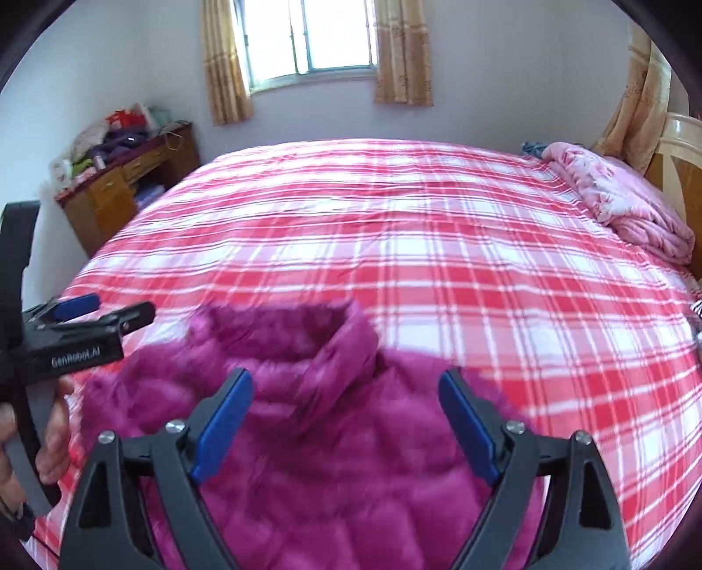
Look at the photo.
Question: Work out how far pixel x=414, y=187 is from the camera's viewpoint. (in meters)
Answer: 0.562

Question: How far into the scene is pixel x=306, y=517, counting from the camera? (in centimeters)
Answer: 14.9

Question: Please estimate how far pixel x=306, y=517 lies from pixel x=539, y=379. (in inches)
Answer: 10.2

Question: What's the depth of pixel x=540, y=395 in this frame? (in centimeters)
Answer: 21.1

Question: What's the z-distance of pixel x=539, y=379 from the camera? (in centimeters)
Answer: 22.3

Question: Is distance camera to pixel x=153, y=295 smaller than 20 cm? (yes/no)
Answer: no

